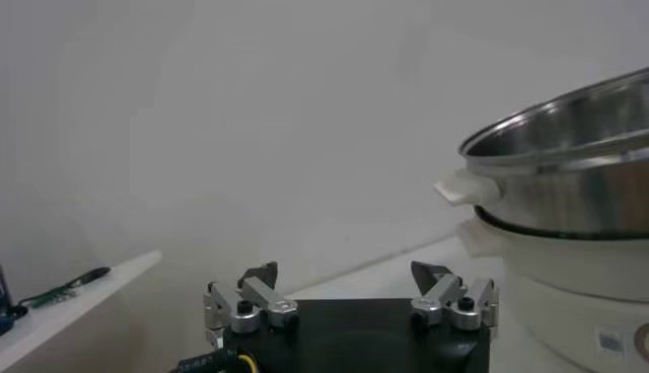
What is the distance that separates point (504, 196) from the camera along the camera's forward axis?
11.77 inches

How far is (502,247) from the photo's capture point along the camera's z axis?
313mm

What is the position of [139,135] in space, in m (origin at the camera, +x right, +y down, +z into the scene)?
(-0.369, -0.113, 0.662)

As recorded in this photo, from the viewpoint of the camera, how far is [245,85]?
639mm

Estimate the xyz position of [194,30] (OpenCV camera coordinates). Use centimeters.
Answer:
(-24.3, -30.0, 61.9)

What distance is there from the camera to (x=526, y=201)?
0.911 feet

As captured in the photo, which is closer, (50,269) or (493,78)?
(493,78)

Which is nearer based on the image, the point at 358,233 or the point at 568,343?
the point at 568,343

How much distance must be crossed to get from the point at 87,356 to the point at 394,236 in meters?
0.778

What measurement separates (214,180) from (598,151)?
0.615 meters

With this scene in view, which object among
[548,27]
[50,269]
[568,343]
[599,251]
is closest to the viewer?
[599,251]

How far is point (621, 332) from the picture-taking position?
258 mm

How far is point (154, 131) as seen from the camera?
65.9cm

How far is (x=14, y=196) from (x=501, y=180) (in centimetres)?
89.9

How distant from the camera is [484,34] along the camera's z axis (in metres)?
0.612

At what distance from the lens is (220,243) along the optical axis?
0.714 m

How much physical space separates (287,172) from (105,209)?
391 millimetres

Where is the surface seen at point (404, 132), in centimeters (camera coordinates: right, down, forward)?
(15.5, -11.7, 65.5)

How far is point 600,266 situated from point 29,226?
95.5 cm

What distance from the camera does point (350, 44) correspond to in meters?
0.621

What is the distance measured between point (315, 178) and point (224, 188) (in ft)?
0.617

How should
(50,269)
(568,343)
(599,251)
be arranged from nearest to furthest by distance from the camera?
(599,251)
(568,343)
(50,269)

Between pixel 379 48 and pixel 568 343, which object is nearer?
pixel 568 343
